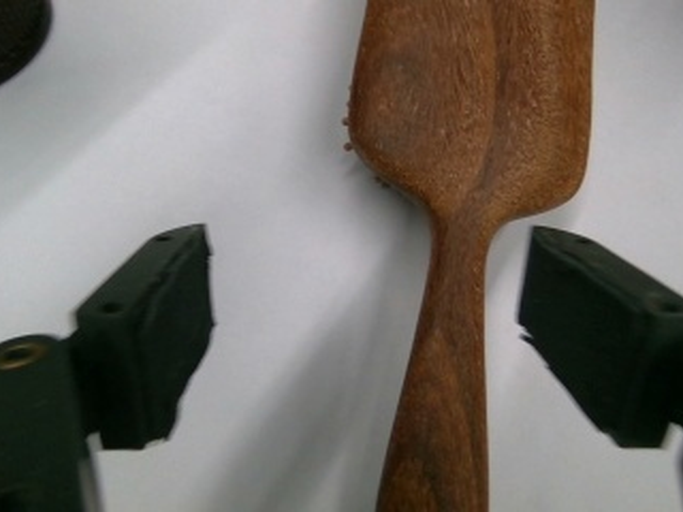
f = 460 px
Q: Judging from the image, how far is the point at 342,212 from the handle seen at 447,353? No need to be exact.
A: 7cm
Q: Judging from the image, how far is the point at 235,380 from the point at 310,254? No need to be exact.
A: 5cm
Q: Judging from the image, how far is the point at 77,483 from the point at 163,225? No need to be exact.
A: 12cm
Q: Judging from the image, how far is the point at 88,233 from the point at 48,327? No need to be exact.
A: 3cm
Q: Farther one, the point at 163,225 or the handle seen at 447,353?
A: The point at 163,225 is further.
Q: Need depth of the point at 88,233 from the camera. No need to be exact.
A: Approximately 15cm.
